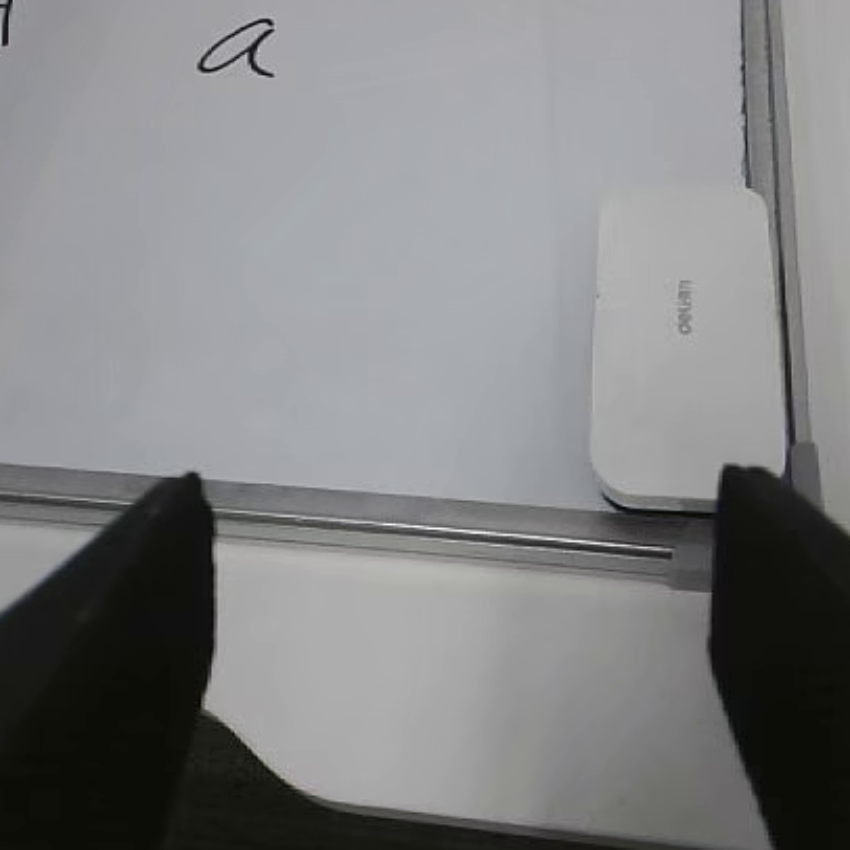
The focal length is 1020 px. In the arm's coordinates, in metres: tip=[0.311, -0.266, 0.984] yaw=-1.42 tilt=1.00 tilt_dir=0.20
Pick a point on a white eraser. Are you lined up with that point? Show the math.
White eraser: at (687, 363)
Going straight down, the gripper lands at: (504, 812)
Gap right in the image ≈ 0.068 m
Gap up in the image ≈ 0.130 m
Image right, in the arm's axes = (cos(yaw), sin(yaw)) = (cos(-1.42), sin(-1.42)) = (0.150, -0.989)
Image up, in the arm's axes = (-sin(yaw), cos(yaw)) = (0.989, 0.150)
Move = gap right × image right + gap up × image up = 0.068 × (0.150, -0.989) + 0.130 × (0.989, 0.150) = (0.139, -0.048) m
Target = tip + move = (0.311, -0.266) + (0.139, -0.048) = (0.450, -0.314) m
Distance to move = √(0.139² + (-0.048)²) = 0.147 m
Lined up (within 0.02 m)? 0.147 ≥ 0.02, so no
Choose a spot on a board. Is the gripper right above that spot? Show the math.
Board: at (233, 204)
Going straight down, the gripper lands at: (504, 812)
Gap right in the image ≈ -0.110 m
Gap up in the image ≈ 0.249 m
Image right, in the arm's axes = (cos(yaw), sin(yaw)) = (cos(-1.42), sin(-1.42)) = (0.150, -0.989)
Image up, in the arm's axes = (-sin(yaw), cos(yaw)) = (0.989, 0.150)
Move = gap right × image right + gap up × image up = -0.110 × (0.150, -0.989) + 0.249 × (0.989, 0.150) = (0.230, 0.146) m
Target = tip + move = (0.311, -0.266) + (0.230, 0.146) = (0.541, -0.120) m
Distance to move = √(0.230² + 0.146²) = 0.272 m
Lined up (within 0.02 m)? 0.272 ≥ 0.02, so no
